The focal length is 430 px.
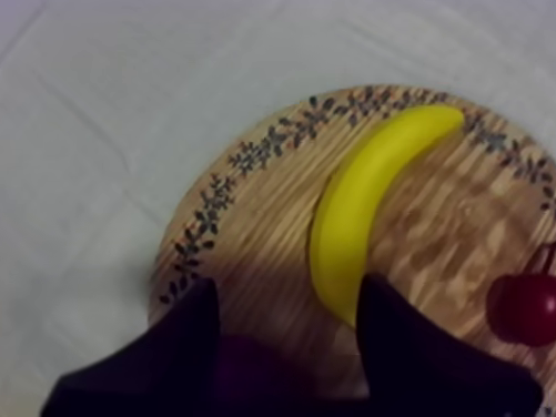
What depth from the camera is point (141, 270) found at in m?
0.300

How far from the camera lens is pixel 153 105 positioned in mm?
324

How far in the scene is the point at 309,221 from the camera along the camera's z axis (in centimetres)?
28.6

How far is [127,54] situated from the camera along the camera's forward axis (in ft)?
1.108

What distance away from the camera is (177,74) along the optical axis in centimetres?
32.6

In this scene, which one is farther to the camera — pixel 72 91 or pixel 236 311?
pixel 72 91

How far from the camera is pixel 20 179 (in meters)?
0.332

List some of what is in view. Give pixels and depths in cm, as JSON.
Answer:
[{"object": "board", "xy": [242, 222], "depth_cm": 29.0}, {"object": "red fruit", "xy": [534, 308], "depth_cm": 21.8}, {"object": "banana", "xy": [364, 204], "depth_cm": 25.4}]

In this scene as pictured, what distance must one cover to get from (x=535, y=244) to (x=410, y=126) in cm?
12.0

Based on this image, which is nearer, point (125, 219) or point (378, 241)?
point (378, 241)

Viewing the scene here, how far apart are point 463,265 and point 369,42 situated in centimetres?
17.9

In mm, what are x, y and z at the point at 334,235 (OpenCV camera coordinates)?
(34, 16, 255)

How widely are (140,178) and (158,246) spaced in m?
0.055

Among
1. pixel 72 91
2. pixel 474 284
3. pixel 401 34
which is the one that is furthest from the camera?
pixel 72 91

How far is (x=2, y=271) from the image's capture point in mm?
320

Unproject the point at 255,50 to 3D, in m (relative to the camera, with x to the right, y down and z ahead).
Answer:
(-0.017, -0.123, 0.319)

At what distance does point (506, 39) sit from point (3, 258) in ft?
1.520

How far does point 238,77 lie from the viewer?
317 mm
